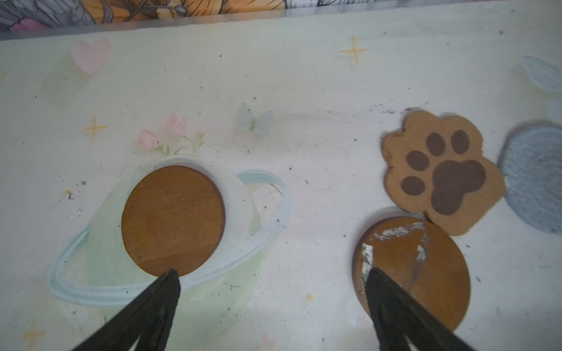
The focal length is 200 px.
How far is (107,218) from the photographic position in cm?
22.4

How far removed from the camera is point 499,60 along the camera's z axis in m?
0.23

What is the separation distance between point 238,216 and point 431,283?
7.97 inches

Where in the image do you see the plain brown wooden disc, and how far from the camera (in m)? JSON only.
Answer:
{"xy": [173, 220], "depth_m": 0.209}

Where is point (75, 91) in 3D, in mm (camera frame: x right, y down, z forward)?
(-250, -92, 249)

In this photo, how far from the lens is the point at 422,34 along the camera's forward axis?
0.24 m

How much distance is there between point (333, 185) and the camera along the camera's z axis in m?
0.22

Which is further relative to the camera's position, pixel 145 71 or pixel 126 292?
pixel 145 71

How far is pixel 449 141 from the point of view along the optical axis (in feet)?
0.71

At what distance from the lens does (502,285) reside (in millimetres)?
200

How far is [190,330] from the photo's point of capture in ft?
0.67

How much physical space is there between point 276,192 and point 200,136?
0.355 ft

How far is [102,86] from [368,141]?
0.33 m

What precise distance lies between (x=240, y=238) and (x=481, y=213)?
0.25 m

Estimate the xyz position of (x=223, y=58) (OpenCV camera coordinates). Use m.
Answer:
(-0.063, -0.130, 0.247)

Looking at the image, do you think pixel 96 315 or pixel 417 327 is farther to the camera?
pixel 96 315

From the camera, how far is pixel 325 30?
24.6cm
